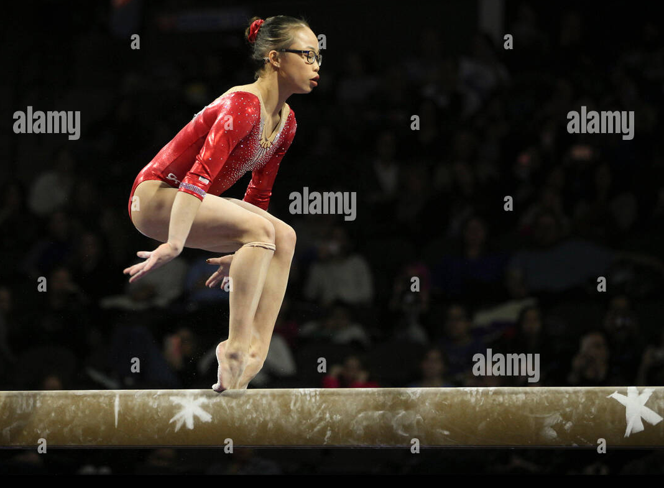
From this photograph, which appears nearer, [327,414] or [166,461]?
[327,414]

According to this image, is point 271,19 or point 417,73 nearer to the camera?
point 271,19

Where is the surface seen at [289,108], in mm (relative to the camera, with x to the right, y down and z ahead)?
(-166, -529, 7078)

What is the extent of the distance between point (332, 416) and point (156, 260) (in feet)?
3.32

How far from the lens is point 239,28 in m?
14.4

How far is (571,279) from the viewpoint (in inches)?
444

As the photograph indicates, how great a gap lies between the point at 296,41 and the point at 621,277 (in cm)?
497

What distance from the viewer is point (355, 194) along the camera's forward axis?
11929mm

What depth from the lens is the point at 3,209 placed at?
1230 cm

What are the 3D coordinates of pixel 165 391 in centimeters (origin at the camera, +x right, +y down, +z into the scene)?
(-61, 54, 668)

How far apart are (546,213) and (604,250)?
17.4 inches

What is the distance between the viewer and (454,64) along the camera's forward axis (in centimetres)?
1326

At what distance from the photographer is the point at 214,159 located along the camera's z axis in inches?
248

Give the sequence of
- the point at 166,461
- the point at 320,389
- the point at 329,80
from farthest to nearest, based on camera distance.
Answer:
1. the point at 329,80
2. the point at 166,461
3. the point at 320,389

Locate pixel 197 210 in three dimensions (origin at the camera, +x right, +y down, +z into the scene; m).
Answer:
(-0.47, -0.12, 6.28)

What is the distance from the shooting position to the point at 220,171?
688cm

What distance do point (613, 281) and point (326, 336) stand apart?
1.84 m

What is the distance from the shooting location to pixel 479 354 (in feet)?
34.8

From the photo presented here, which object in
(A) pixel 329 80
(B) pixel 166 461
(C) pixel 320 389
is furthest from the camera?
(A) pixel 329 80

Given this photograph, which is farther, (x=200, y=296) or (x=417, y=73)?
(x=417, y=73)

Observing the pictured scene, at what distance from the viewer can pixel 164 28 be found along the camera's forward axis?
15108mm

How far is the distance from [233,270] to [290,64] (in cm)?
80

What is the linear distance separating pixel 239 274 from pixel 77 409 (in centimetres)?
81
